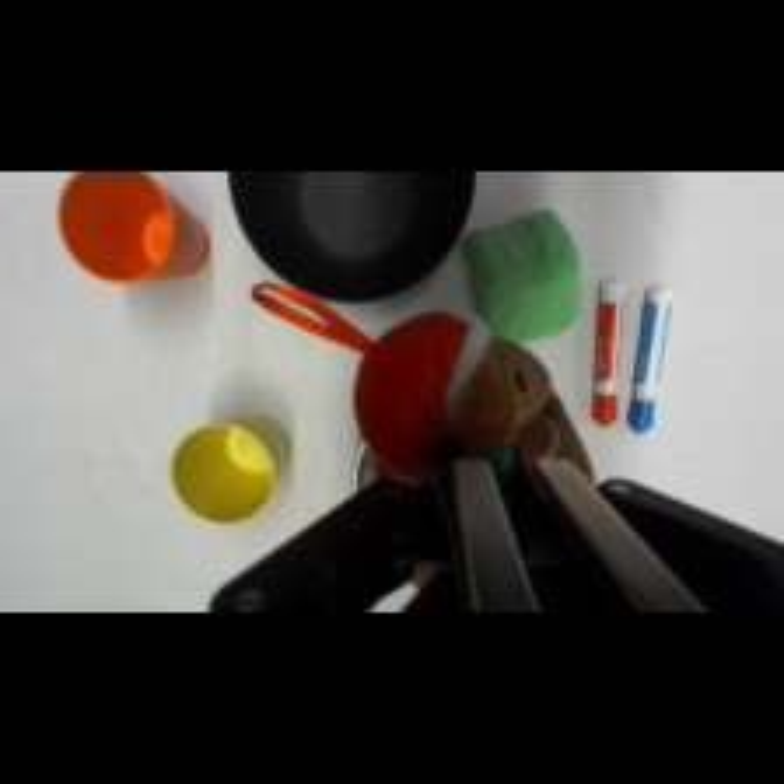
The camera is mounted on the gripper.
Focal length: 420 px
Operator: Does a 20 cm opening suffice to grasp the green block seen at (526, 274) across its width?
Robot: Yep
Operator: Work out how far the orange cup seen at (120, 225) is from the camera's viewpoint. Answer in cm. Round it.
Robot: About 33 cm
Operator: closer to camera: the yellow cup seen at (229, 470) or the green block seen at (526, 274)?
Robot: The green block
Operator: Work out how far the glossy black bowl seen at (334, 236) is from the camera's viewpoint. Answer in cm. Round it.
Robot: About 36 cm
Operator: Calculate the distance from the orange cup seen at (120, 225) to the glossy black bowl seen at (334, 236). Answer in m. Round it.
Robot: About 0.17 m
